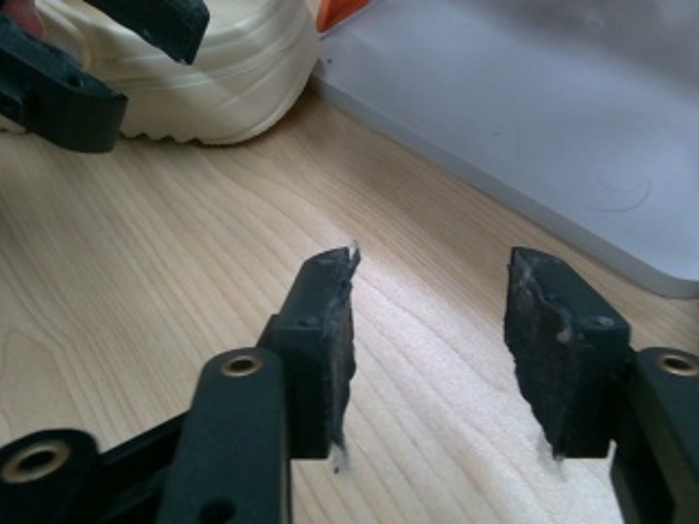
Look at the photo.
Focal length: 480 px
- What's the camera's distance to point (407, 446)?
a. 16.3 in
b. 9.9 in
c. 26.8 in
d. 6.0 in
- d
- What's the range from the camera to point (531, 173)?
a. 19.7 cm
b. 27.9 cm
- a
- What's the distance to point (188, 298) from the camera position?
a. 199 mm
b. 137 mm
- a
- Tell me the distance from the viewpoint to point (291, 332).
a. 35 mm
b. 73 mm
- b
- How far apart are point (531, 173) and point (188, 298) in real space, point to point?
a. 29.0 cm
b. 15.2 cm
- b
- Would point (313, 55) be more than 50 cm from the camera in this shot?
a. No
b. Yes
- a
